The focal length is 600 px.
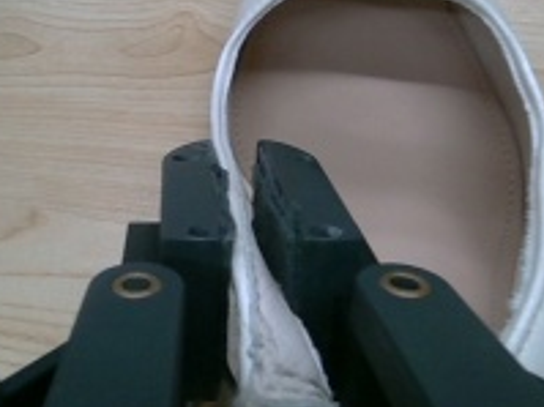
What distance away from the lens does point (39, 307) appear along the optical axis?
0.502 feet

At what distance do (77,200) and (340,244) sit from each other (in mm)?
105

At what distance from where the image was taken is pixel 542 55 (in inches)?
7.08

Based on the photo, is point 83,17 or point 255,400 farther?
point 83,17

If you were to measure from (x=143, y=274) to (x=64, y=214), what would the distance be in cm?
10.1

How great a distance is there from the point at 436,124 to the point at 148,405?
138 millimetres

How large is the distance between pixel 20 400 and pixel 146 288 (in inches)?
0.73

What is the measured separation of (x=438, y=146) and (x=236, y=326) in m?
0.105

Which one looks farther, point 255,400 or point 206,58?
point 206,58

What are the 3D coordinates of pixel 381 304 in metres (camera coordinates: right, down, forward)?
(0.012, 0.011, 0.072)

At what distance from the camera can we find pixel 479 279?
0.473 feet

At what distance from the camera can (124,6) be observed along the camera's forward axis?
193 millimetres

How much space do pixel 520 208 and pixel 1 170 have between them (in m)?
0.142

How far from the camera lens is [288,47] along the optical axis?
7.04 inches

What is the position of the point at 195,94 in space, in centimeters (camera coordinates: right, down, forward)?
(-2.4, -3.3, 17.8)

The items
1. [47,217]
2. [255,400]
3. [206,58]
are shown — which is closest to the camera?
[255,400]

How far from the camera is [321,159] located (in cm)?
16.8

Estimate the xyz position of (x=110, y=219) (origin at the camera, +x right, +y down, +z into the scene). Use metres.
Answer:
(-0.045, 0.005, 0.162)

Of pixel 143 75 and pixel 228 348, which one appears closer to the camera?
pixel 228 348

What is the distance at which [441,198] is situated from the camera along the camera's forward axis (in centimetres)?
16.1

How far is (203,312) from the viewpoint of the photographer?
0.269 feet

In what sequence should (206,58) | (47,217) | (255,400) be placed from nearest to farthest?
(255,400)
(47,217)
(206,58)

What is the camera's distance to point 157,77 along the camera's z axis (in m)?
0.181
